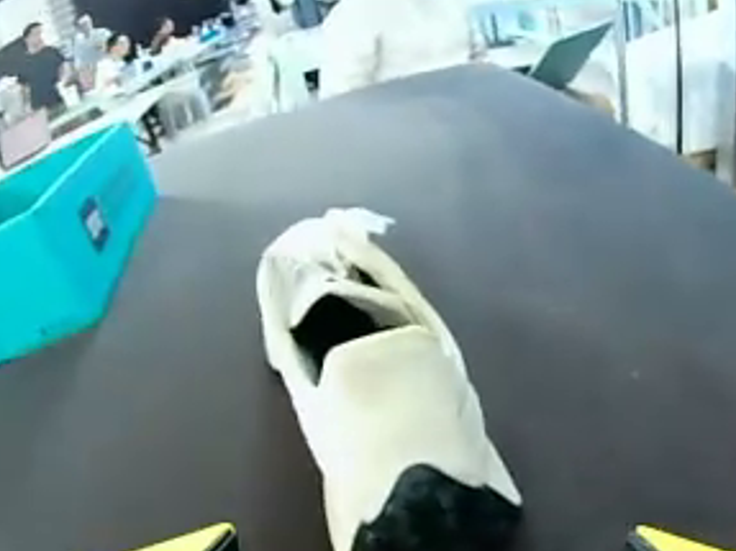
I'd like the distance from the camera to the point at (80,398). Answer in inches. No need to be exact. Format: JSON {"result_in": 16}
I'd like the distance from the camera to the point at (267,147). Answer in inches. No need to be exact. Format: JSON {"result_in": 34}
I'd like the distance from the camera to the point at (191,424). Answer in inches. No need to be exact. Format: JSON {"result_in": 14}
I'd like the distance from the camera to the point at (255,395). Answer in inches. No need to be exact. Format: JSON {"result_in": 14}
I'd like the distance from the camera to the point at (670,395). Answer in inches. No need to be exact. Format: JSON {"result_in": 11}
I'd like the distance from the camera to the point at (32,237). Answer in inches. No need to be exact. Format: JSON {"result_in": 18}
